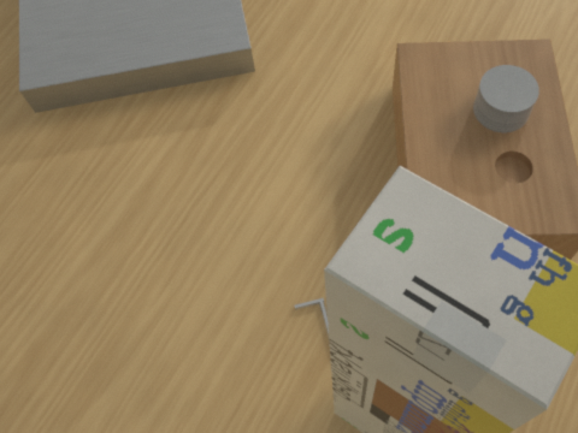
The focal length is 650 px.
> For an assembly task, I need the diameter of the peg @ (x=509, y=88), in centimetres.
3.3
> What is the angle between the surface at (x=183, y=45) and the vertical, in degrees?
90
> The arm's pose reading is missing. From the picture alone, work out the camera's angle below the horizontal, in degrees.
63
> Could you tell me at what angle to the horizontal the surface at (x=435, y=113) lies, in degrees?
0
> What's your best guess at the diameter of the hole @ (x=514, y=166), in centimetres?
2.1
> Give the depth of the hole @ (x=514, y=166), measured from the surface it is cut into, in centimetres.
0.7
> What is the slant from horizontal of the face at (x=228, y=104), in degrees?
0
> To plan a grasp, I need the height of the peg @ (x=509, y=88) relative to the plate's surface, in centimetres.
2.1
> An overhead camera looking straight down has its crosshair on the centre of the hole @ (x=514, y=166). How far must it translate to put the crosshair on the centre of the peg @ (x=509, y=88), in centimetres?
4.0
